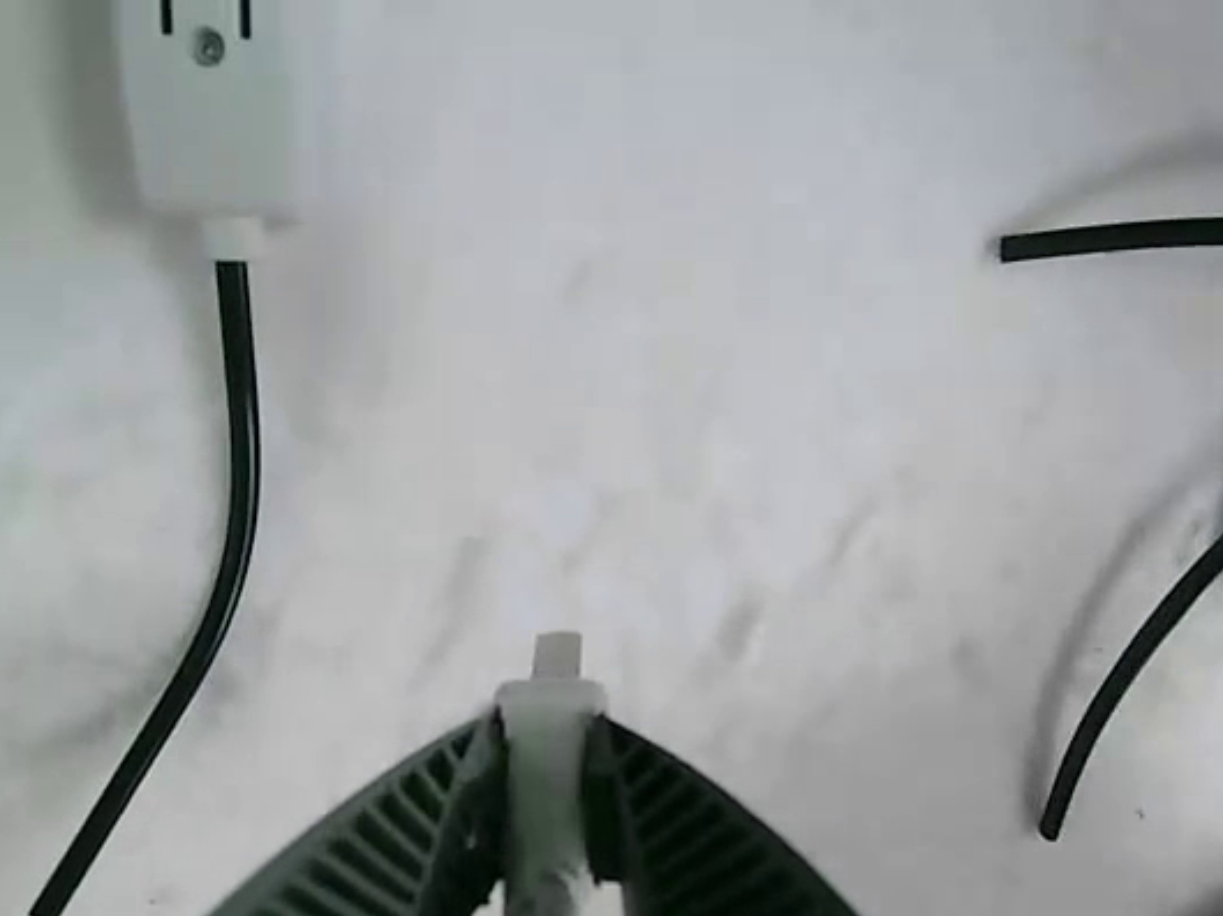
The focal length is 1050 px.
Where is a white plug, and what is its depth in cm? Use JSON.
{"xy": [223, 93], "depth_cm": 15.2}
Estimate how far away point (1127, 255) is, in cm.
18.4
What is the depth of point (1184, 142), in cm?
17.9
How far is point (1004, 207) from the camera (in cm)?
18.1
